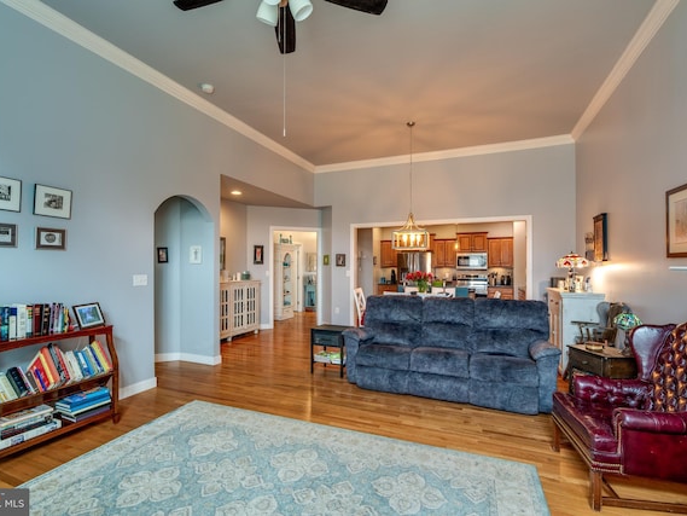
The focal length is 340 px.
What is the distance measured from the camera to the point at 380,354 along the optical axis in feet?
12.2

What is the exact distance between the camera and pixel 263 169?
5571 mm

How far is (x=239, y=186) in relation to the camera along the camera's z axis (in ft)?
17.9

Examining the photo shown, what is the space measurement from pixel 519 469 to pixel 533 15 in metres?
3.45

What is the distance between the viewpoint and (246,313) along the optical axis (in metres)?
6.56

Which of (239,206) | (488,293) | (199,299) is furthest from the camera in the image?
(488,293)

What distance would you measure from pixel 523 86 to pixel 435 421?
12.2 ft

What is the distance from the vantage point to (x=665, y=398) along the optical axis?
2201 mm

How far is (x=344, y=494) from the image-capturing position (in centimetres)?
201

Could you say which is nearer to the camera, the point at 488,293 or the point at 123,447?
the point at 123,447

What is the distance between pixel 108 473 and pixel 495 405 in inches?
125

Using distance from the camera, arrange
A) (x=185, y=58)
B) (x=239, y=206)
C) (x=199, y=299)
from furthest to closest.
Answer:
(x=239, y=206) > (x=199, y=299) > (x=185, y=58)

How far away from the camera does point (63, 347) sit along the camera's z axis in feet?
9.62

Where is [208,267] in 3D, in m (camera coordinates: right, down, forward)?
(-1.88, 0.13, 4.69)

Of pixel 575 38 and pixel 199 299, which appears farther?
pixel 199 299

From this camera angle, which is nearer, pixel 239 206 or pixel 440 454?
pixel 440 454

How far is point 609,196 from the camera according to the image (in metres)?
4.01

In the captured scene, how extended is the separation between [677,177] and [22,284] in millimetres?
5011

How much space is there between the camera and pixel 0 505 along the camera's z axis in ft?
5.91

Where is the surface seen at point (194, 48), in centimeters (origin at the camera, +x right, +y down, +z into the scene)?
(-143, -200, 324)

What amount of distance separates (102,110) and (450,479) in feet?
13.9

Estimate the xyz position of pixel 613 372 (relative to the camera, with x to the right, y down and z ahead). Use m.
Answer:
(2.08, 0.89, 2.73)

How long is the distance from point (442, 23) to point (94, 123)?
3263 mm
